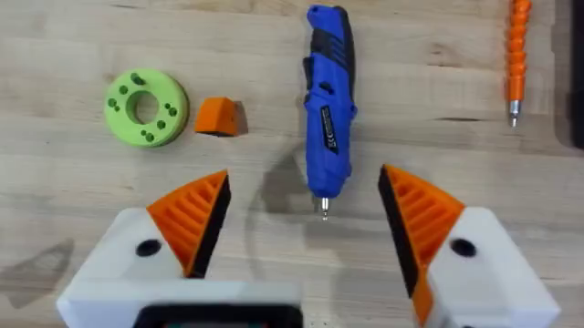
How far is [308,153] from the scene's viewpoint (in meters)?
0.347

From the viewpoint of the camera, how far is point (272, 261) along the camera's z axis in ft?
1.274

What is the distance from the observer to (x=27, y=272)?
40.0 centimetres

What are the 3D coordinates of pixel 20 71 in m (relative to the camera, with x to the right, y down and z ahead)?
(-0.326, -0.104, 0.395)

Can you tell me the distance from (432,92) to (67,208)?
0.448 m

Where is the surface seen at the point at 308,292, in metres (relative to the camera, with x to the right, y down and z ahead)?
(0.015, 0.156, 0.388)

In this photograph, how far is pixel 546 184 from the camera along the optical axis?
0.376 meters

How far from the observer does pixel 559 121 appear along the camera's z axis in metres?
0.375

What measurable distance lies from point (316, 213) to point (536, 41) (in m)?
0.315

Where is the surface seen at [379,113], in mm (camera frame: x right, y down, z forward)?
(95, -53, 382)

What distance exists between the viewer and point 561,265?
1.235ft

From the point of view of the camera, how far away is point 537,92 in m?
0.375

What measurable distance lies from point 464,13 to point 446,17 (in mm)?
20

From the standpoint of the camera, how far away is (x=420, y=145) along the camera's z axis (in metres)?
0.380

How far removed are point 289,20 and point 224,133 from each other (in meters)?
0.156

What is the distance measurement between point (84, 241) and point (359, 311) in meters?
0.334

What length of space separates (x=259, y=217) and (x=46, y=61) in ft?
1.026

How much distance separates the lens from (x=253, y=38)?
15.17 inches
